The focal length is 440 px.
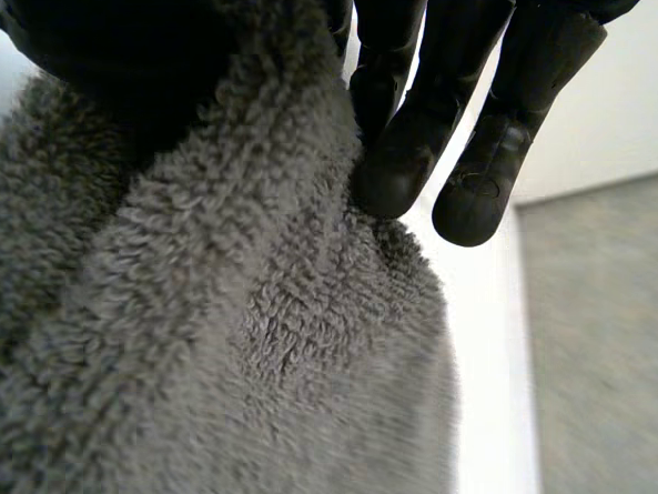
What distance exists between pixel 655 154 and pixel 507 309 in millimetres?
295

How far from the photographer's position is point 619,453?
54.4cm

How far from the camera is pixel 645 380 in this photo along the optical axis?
548 mm

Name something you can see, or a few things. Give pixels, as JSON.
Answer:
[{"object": "towel", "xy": [253, 350]}]

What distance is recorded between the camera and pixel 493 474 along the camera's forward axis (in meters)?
0.436

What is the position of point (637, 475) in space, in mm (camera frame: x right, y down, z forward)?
(376, 279, 529)

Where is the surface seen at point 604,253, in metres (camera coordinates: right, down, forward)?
(0.386, 0.009, 0.609)

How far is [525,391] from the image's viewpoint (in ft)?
1.885

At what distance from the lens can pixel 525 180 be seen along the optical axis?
700mm

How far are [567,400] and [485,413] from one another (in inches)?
8.26

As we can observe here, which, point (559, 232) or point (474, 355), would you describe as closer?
point (474, 355)

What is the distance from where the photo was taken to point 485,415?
1.504 feet

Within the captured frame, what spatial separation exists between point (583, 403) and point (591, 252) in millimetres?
208

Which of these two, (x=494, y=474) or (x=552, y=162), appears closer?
(x=494, y=474)

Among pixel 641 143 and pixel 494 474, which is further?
pixel 641 143

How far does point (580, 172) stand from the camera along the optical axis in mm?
653

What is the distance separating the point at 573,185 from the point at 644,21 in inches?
10.60

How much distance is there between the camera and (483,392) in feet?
1.535
